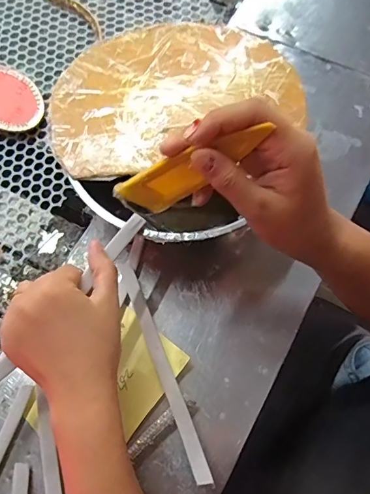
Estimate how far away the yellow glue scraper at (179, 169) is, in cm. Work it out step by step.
Endpoints: (130, 204), (273, 124)
Physical size ≈ 11.6 cm
Apparent size = √((273 − 130)² + (204 − 124)²) = 164 px
Focal length ≈ 410 px
Depth = focal length × physical size ÷ apparent size = 410 × 11.6 ÷ 164 = 29.0 cm
